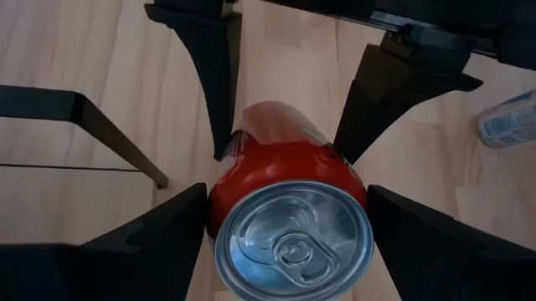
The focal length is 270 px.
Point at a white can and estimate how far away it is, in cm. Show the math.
Position in the image: (505, 122)
Edge pixels: (504, 103), (515, 144)
Span in the image = √((515 - 504)² + (144 - 103)²) = 42 px
Physical span ≈ 5.1 cm
Distance = focal length × physical span / span in the image = 270 × 5.1 / 42 = 32.8 cm
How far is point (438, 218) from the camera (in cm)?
7.7
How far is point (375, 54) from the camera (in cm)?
12.9
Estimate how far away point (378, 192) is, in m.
0.099
